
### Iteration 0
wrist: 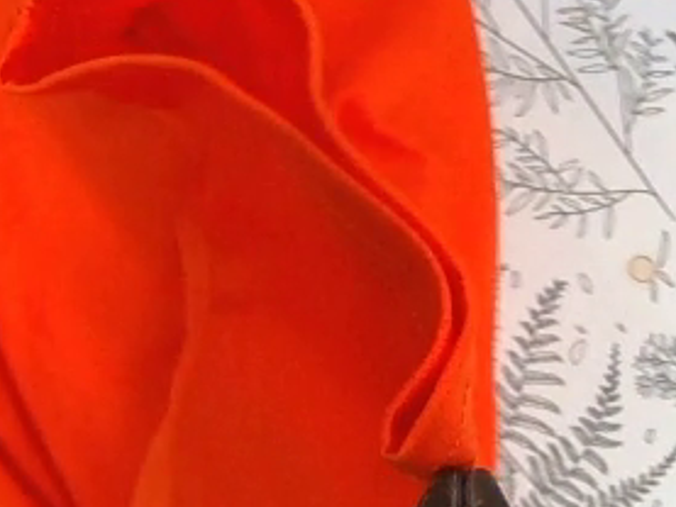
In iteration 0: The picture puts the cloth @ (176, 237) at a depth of 28.0 cm.

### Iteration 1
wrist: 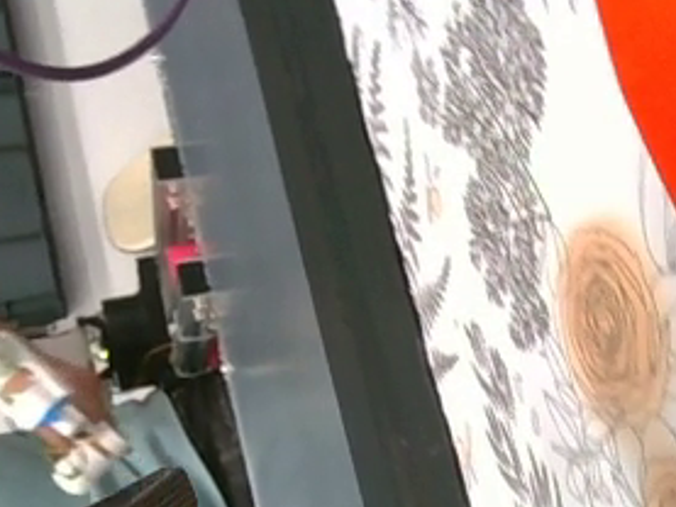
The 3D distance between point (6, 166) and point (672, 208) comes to 236.5 cm.
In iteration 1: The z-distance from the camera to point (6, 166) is 236.9 cm.
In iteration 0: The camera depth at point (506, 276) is 29.7 cm.
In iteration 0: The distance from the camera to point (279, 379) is 25.1 cm.
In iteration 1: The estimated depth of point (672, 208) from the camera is 15.5 cm.
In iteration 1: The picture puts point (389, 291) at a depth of 31.9 cm.
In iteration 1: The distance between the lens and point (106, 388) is 108.6 cm.
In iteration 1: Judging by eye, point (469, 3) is 22.2 cm from the camera.
